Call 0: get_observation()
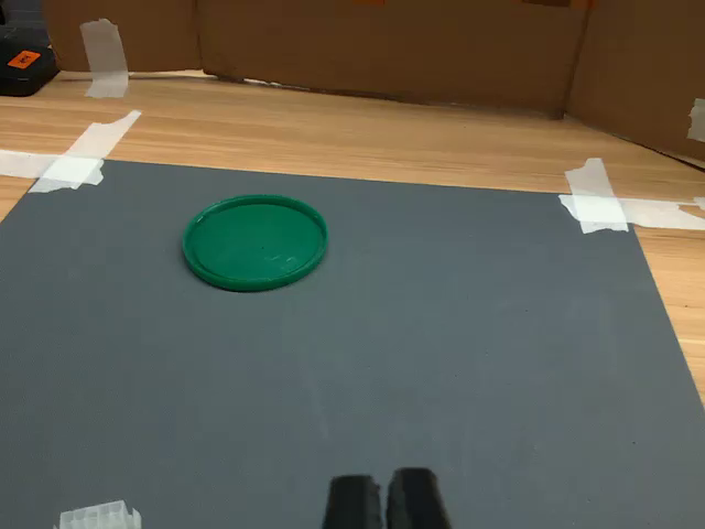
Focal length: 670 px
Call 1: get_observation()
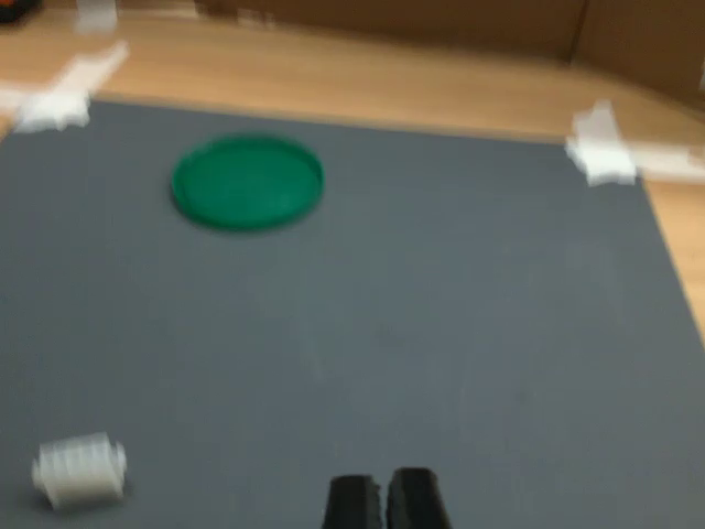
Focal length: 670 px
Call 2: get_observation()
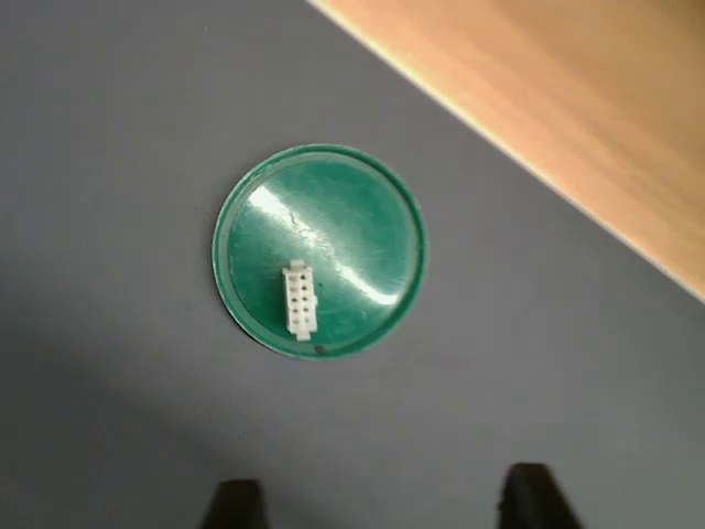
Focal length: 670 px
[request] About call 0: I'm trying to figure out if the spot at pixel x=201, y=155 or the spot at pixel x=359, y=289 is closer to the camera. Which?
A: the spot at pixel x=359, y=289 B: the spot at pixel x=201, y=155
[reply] A
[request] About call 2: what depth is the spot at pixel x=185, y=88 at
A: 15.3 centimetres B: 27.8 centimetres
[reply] B
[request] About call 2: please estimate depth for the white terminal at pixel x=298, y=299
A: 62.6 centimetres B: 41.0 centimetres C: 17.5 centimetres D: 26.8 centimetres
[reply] D
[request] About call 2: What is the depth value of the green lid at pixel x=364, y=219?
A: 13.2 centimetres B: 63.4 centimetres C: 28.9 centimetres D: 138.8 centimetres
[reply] C
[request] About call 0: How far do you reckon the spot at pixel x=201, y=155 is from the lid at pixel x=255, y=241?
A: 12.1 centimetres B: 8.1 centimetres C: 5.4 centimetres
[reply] A
